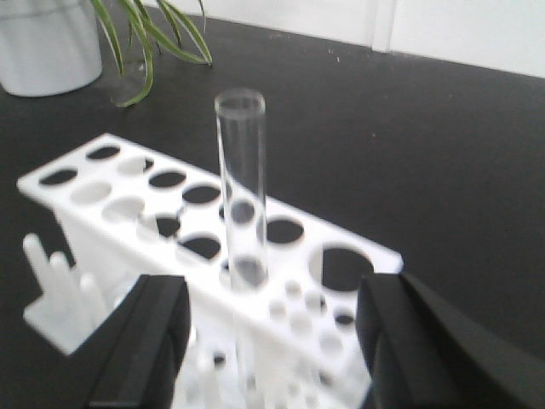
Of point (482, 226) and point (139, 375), point (482, 226) is lower.
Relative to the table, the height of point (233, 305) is 9.5 cm.
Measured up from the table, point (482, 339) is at 18.4 cm.
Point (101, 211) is 9.6 cm above the table.
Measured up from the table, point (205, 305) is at 8.7 cm.
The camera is 25.4 cm above the table.
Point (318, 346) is 9.2 cm above the table.
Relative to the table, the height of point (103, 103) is 0.0 cm.
